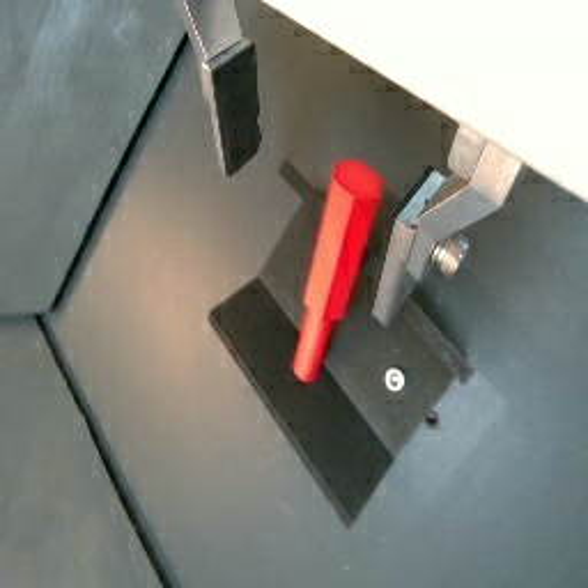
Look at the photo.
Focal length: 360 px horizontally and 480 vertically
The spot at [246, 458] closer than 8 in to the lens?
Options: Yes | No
No
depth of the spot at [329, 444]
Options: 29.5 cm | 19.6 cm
19.6 cm
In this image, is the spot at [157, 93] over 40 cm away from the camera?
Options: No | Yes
No
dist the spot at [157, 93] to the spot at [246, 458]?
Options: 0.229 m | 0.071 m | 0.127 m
0.229 m
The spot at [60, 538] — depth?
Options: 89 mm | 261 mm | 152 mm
261 mm
